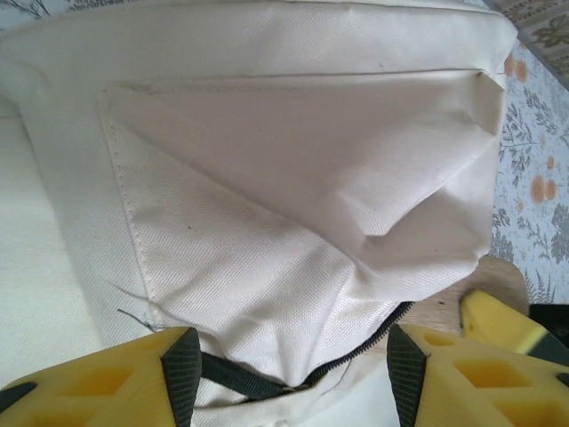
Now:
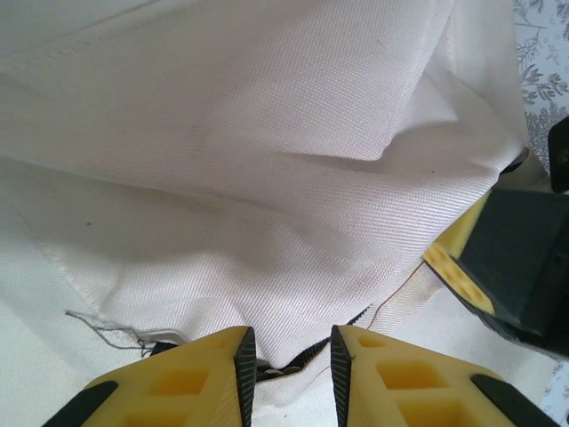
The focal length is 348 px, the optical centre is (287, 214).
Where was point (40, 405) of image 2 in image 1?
hidden
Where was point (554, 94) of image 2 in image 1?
[500, 224]
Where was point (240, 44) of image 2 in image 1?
[333, 132]
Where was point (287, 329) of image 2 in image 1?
[310, 354]
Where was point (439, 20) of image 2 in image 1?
[464, 160]
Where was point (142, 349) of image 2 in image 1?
hidden
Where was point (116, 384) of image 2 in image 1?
on the gripper
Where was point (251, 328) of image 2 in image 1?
on the gripper
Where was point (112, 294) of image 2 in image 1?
[180, 290]
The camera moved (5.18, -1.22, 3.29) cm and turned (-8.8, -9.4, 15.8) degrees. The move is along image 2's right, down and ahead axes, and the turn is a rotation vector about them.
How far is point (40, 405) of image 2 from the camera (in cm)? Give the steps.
In image 1: hidden, so can't triangulate
Depth by eye ~ 15.3 cm
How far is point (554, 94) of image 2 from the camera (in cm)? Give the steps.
In image 1: (500, 224)
Lens distortion: small
With the camera's turn undone = (500, 224) rotated by (8.8, 9.4, -15.8) degrees = (579, 92)
Disparity in x = 579 - 554 = 25 px
Pixels from centre = 579 - 287 = 292 px
Depth = (focal length * move right - pixels from centre * move ahead) / disparity = (348 * 5.18 - 292 * 3.29) / 25 = (1802.64 - 960.68) / 25 = 841.96 / 25 = 33.7 cm
